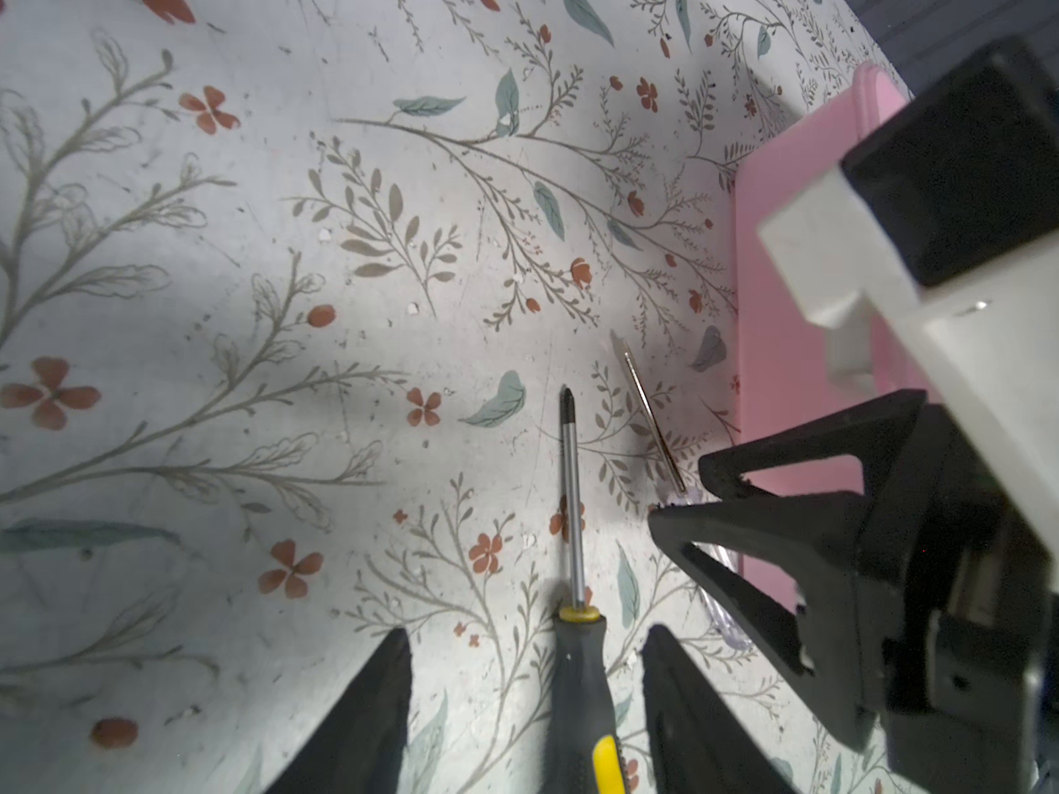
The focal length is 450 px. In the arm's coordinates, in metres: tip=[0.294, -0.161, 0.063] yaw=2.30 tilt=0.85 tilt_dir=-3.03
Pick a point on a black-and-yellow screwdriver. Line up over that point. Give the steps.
Black-and-yellow screwdriver: at (578, 689)
Going straight down, the gripper lands at: (428, 604)
Offset right in the picture ≈ 0.048 m
Offset up in the picture ≈ -0.028 m
Picture right, in the arm's axes = (cos(yaw), sin(yaw)) = (cos(2.30), sin(2.30)) = (-0.666, 0.746)
Picture up, in the arm's axes = (-sin(yaw), cos(yaw)) = (-0.746, -0.666)
Move = offset right * picture right + offset up * picture up = 0.048 * (-0.666, 0.746) + (-0.028) * (-0.746, -0.666) = (-0.011, 0.054) m
Target = tip + move = (0.294, -0.161) + (-0.011, 0.054) = (0.283, -0.107) m
Length of the move = sqrt((-0.011)^2 + 0.054^2) = 0.055 m
Lined up before moving (within 0.02 m)? 0.055 >= 0.02, so no
